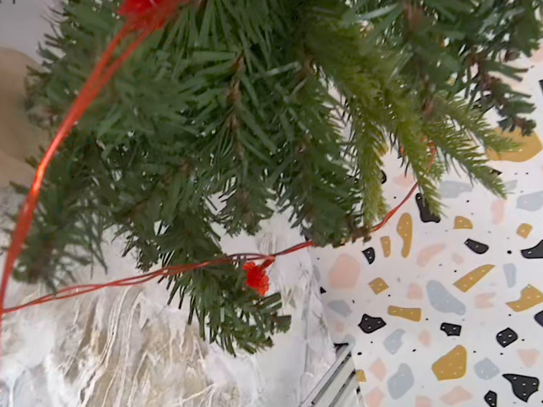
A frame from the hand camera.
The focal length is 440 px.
Along the camera's viewing axis, the surface at (294, 279) is sixty-eight centimetres out.
A string stretched from the surface at (296, 53) to the surface at (294, 279) would measure fifty-four centimetres.
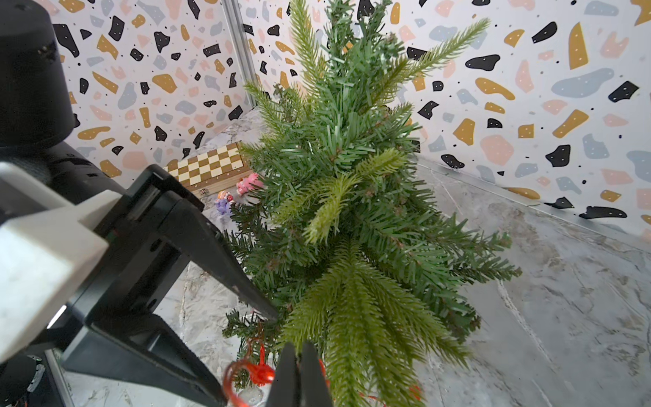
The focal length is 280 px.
Along the camera's viewing axis, the surface at (1, 70) is eleven centimetres out.
A string stretched from the surface at (1, 70) to the surface at (453, 401) would measure forty-nine centimetres.
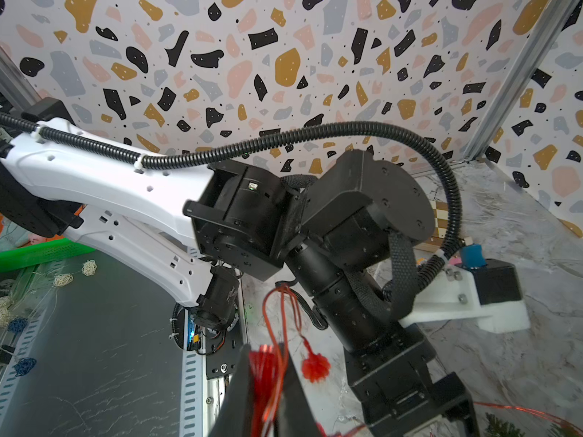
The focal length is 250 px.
Along the camera's viewing axis, the surface at (550, 278) is fifty-four centimetres out.
A string stretched from the surface at (334, 217) to the surface at (154, 398) would measure forty-eight centimetres.
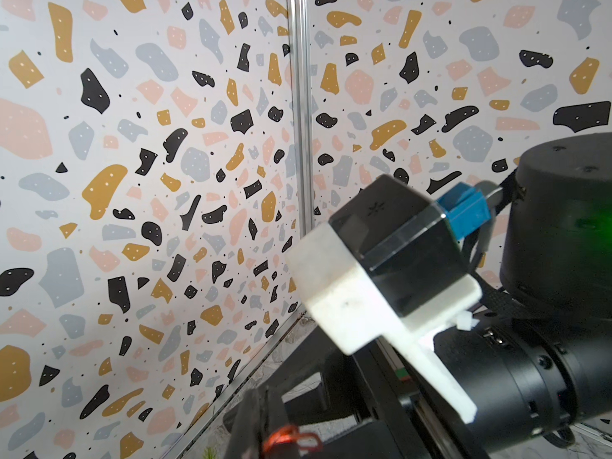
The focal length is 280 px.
Along the camera's viewing axis, the surface at (584, 204) is twelve centimetres out.
A string stretched from the surface at (220, 95) to the surface at (271, 378) would measure forty-five centimetres.
